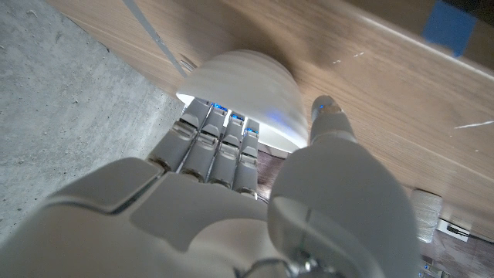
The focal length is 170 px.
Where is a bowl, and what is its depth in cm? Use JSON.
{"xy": [243, 92], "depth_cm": 11.6}
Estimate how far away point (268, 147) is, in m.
0.817
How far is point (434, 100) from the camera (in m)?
0.125
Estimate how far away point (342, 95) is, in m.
0.170
